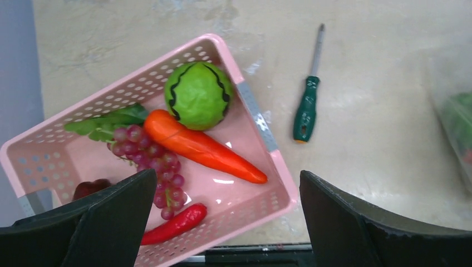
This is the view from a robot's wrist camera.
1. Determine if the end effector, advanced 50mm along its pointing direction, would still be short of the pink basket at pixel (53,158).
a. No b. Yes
b
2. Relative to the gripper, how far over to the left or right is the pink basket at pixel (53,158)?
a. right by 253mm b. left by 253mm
b
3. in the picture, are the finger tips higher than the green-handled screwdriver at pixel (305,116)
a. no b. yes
a
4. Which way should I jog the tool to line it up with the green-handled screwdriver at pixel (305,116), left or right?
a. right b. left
a
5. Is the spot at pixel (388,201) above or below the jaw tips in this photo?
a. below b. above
a
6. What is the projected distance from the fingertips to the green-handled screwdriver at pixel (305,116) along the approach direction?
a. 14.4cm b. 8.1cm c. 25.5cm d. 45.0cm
a
